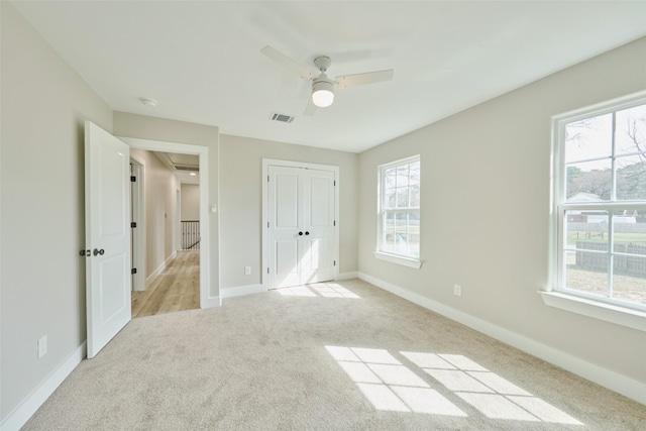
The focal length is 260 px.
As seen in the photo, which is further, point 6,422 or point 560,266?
point 560,266

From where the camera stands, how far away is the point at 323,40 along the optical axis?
1.78 meters

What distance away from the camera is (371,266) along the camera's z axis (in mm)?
4617

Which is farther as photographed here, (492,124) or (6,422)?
(492,124)

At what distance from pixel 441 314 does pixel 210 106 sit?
3.64 metres

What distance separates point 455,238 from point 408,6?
2425mm

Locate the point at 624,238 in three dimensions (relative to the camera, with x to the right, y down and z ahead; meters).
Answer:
(2.18, 0.17, 1.87)

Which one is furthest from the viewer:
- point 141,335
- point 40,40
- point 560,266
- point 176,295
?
point 176,295

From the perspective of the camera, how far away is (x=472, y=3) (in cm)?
147

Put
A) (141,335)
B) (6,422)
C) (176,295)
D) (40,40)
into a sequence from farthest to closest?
1. (176,295)
2. (141,335)
3. (40,40)
4. (6,422)

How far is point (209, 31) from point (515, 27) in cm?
198

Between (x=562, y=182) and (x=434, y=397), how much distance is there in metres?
2.03

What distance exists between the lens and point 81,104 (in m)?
2.26

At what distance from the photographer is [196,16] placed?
1574mm

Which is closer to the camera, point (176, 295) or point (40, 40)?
point (40, 40)

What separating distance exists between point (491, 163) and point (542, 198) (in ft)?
1.96

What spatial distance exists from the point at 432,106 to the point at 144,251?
4.74 m

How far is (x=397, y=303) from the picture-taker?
3615mm

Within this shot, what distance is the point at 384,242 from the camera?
4.41 metres

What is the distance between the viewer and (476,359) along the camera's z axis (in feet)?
7.32

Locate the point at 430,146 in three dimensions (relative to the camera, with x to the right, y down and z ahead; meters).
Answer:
(1.41, -0.90, 3.40)

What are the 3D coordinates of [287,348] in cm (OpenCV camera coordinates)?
(-33, 124, 240)

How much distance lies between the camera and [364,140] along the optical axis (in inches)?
163
